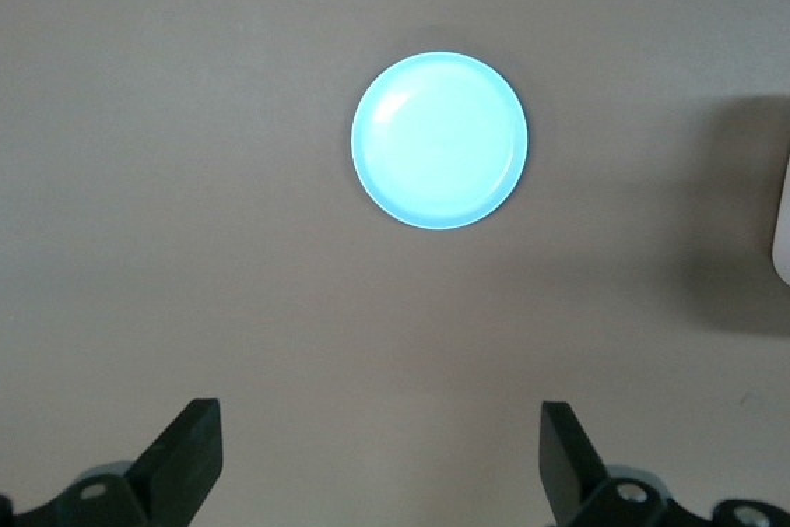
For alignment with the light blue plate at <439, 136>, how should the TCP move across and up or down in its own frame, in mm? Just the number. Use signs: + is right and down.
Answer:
(37, -122)
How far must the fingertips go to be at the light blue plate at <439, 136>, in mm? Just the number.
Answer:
441
